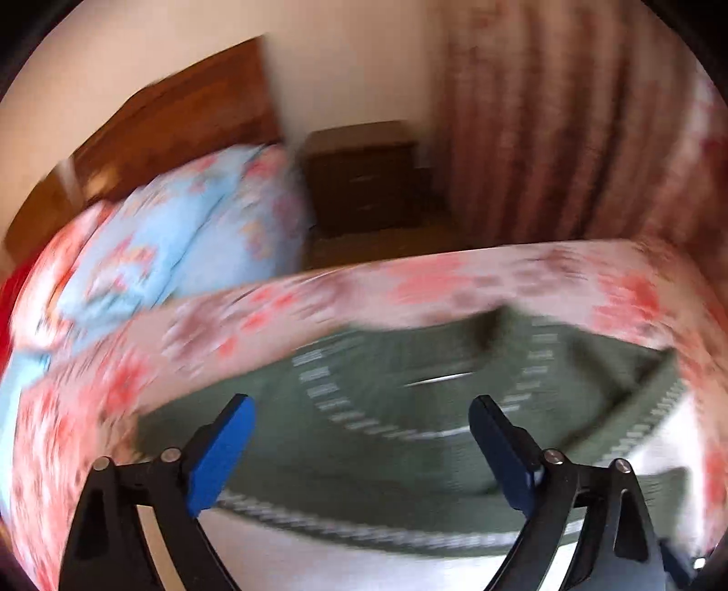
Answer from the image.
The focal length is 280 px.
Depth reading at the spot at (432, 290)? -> 8.2 inches
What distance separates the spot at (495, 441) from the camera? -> 3.3 inches
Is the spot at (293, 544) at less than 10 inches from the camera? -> Yep
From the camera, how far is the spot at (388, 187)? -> 44.3 inches
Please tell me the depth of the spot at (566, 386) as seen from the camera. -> 5.2 inches
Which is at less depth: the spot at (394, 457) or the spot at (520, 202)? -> The spot at (394, 457)
